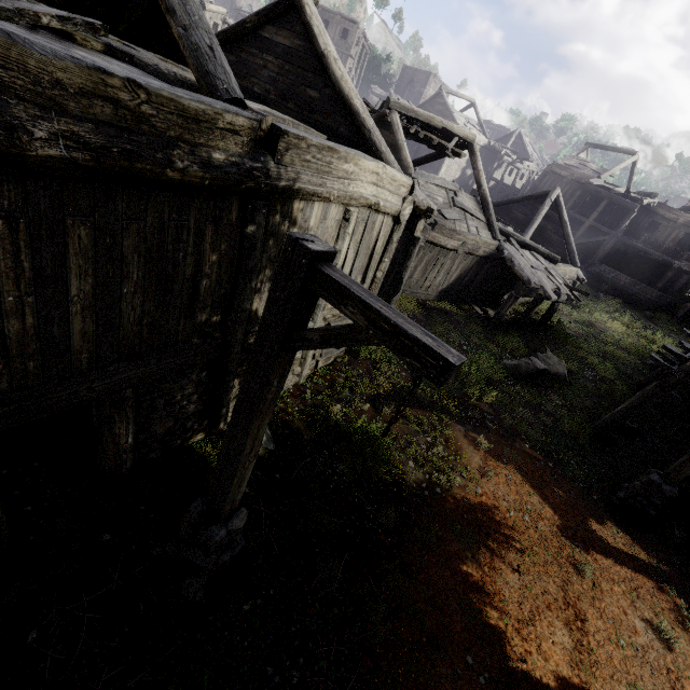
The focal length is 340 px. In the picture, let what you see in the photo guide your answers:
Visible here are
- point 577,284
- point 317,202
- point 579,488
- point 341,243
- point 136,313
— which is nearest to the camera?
point 136,313

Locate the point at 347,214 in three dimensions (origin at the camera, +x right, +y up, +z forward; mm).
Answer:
(49, 2400, 6320)

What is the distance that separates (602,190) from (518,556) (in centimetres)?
3288

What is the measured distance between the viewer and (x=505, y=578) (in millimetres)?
6352

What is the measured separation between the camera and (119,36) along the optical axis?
365 inches

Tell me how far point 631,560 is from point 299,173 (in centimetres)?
1051

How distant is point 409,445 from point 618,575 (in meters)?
5.00

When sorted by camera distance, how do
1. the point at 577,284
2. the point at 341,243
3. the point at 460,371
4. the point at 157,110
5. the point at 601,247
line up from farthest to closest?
the point at 601,247
the point at 577,284
the point at 460,371
the point at 341,243
the point at 157,110

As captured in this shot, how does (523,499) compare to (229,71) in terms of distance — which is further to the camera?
(523,499)

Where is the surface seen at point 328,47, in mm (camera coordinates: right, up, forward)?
(-385, 6837, 7941)

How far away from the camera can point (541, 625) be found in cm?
589

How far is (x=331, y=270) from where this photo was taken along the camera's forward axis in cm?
251

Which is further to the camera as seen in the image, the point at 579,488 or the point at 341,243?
the point at 579,488

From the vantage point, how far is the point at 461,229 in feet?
47.2

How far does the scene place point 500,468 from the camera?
8.62 m

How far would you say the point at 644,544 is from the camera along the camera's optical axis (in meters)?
8.27

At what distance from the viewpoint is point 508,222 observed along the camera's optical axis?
24641 millimetres

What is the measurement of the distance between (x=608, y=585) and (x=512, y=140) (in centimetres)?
5024

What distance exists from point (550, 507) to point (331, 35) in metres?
48.2

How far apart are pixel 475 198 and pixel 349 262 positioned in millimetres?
11808

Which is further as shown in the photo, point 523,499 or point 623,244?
point 623,244

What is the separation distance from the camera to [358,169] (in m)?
5.95

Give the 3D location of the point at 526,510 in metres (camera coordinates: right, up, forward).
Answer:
(4.13, -3.76, 7.84)
